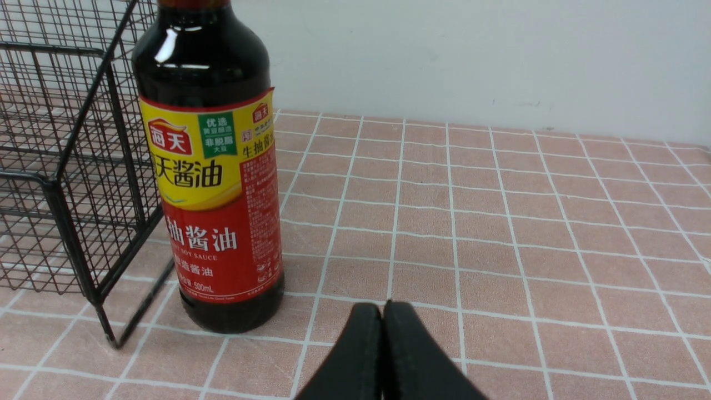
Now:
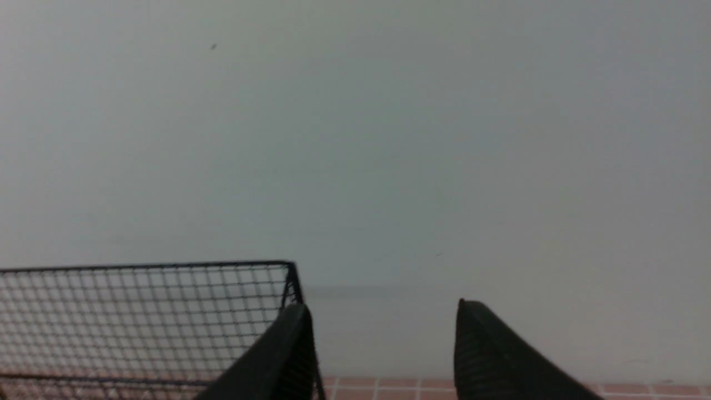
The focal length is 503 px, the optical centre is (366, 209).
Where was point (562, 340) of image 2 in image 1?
[466, 77]
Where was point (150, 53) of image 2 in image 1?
out of view
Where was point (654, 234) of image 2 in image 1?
out of view
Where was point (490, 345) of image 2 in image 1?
on the gripper
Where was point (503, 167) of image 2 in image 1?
out of view
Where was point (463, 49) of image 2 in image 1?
out of view
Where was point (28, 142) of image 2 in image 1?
out of view
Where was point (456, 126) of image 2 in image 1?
out of view
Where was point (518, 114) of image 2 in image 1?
out of view
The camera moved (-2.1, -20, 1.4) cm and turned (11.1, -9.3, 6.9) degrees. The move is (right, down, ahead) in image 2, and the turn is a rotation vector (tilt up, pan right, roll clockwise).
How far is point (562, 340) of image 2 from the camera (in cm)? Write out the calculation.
Same point in image 1: (466, 77)
Lens distortion: small
With the camera's turn undone = (466, 77) rotated by (-11.1, 9.3, -6.9) degrees = (538, 158)
Disparity in y = 158 - 340 = -182 px
Pixels from centre = 158 - 209 = -51 px
Depth = (focal length · move down - pixels from centre · move ahead) / disparity = (503 · (-20) - (-51) · 1.4) / (-182) = (-10060 - (-71.4)) / (-182) = -9988.6 / (-182) = 54.9 cm
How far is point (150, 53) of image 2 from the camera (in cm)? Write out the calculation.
Same point in image 1: out of view, so can't triangulate
Depth ≈ 48.9 cm
